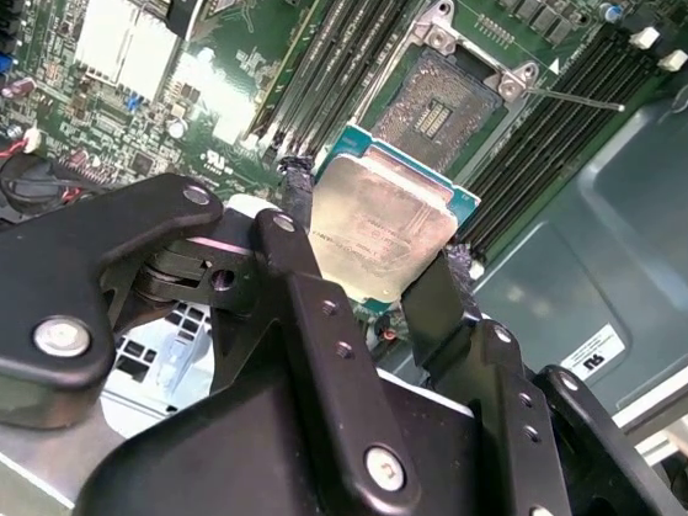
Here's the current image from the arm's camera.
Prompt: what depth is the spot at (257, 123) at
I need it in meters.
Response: 0.274 m

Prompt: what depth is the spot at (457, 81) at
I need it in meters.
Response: 0.261 m

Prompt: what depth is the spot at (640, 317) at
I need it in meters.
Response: 0.206 m

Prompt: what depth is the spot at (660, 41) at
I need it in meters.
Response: 0.237 m

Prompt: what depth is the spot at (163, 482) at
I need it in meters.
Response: 0.053 m

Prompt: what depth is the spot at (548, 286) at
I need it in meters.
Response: 0.267 m

